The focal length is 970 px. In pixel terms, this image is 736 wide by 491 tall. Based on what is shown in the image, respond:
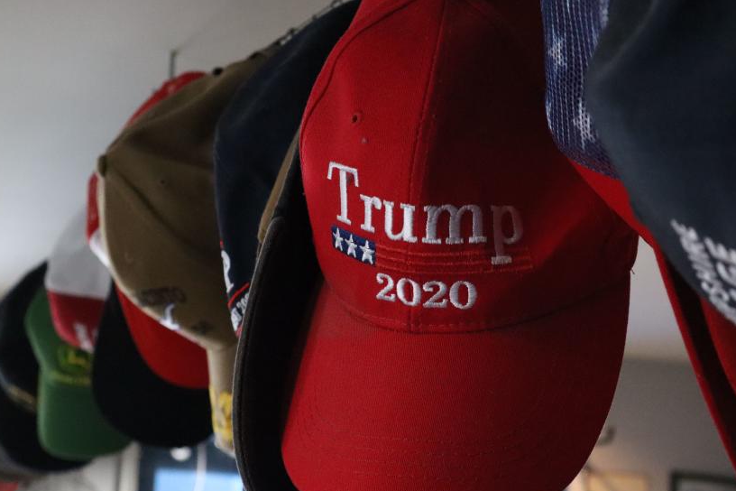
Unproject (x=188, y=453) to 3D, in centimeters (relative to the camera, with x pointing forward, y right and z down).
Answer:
(365, -68, 78)

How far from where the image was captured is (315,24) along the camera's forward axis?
71 cm

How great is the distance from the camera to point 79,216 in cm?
140

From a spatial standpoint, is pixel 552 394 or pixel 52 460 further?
pixel 52 460

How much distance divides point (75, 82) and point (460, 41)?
881mm

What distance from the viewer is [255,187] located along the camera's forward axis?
695 millimetres

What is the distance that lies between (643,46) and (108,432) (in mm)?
1264

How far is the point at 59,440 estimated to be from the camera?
141 centimetres

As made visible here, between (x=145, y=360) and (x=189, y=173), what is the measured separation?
0.78ft

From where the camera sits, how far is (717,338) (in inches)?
15.4

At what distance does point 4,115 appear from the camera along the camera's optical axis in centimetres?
142

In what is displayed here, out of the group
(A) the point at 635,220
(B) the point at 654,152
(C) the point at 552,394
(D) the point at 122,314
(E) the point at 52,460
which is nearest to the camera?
(B) the point at 654,152

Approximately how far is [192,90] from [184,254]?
0.52 feet

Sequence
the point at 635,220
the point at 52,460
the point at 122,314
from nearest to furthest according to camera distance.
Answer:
the point at 635,220, the point at 122,314, the point at 52,460

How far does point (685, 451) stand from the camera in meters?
3.81

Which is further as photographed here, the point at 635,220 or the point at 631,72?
the point at 635,220

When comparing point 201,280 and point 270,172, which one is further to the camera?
point 201,280

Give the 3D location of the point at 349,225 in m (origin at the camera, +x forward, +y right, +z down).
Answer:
(0.56, -0.01, -0.01)

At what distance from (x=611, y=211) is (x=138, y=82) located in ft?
2.97

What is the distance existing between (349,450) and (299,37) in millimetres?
319

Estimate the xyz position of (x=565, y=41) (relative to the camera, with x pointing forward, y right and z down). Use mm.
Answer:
(404, 83, -86)

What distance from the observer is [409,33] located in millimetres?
540

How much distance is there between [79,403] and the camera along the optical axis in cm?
142
